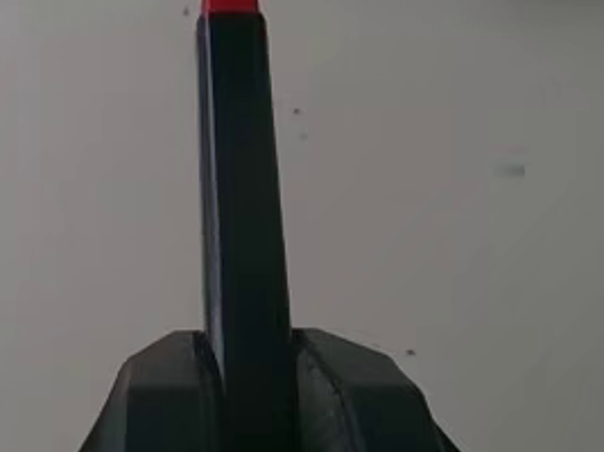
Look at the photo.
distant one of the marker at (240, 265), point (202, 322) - point (202, 322)
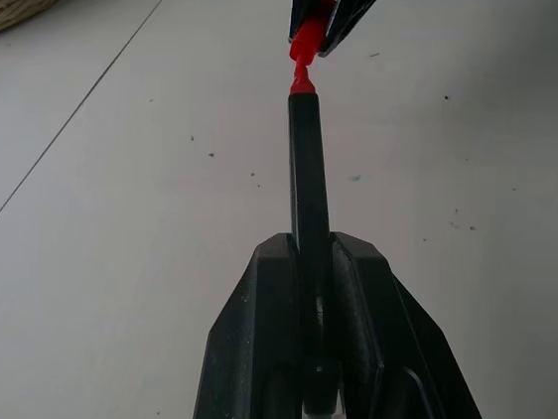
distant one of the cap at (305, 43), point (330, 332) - the cap at (305, 43)
